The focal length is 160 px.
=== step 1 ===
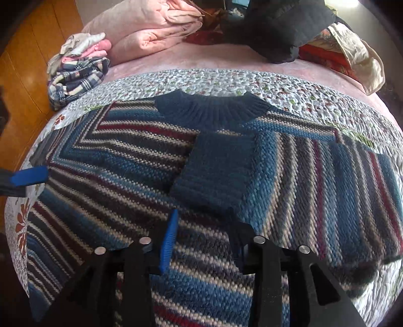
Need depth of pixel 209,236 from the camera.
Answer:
Approx. 12.7 centimeters.
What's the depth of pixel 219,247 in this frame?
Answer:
Approx. 12.1 centimeters.
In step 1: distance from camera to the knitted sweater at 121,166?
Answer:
Approx. 18.3 centimeters.
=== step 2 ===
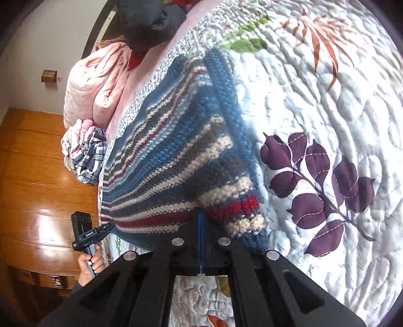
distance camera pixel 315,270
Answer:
Approx. 5.8 centimeters.
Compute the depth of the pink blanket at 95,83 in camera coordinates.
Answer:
Approx. 56.1 centimeters.
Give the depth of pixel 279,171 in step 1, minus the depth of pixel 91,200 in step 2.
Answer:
-150.8 centimeters.
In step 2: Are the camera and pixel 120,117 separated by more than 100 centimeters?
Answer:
No.
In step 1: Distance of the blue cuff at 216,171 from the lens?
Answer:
Approx. 15.7 centimeters.
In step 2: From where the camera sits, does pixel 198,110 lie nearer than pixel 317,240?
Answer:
No.
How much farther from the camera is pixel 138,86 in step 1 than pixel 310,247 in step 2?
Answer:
26.7 centimeters.
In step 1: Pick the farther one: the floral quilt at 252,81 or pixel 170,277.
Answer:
The floral quilt at 252,81.
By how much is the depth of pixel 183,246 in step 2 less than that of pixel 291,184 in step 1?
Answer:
6.8 centimeters.
